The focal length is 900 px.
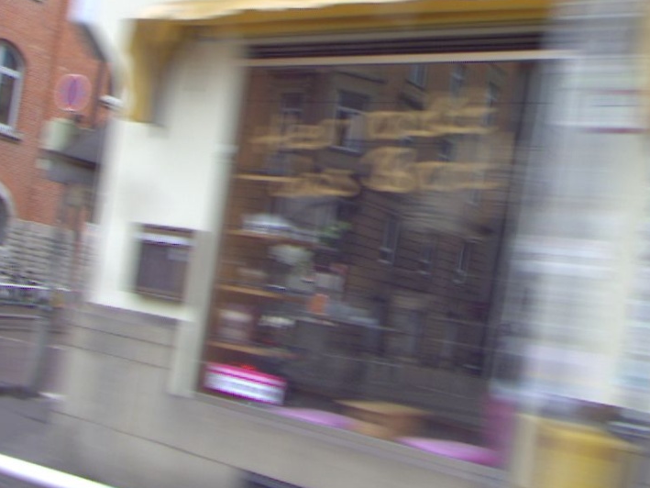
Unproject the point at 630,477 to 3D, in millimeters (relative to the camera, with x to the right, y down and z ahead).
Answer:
(1378, 1012, 3927)

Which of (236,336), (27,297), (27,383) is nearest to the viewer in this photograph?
(236,336)

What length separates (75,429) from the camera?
20.7ft

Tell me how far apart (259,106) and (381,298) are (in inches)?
128

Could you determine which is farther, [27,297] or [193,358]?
[27,297]

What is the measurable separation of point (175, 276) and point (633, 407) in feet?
10.5

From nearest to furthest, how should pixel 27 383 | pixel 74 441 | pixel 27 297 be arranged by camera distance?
1. pixel 74 441
2. pixel 27 383
3. pixel 27 297

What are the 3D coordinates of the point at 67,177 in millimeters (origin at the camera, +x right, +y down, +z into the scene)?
(-2752, -665, 10043)

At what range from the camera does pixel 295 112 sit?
21.0 ft

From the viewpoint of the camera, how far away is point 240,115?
5988mm

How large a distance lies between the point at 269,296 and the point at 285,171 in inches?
30.5

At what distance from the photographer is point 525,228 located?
4874 mm

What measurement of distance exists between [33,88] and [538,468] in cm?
2716

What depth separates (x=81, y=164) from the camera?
10196 millimetres

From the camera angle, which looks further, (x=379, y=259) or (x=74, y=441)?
(x=379, y=259)

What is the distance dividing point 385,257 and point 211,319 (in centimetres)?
541

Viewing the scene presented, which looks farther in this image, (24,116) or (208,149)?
(24,116)

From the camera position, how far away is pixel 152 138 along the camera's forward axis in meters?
6.44

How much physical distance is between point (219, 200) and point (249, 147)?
1.55ft

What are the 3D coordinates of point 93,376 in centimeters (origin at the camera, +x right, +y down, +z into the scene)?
(-158, 88, 628)

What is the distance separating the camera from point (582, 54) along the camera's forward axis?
6.21 ft

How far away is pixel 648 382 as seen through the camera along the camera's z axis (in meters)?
4.02

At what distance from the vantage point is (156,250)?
6.26 meters
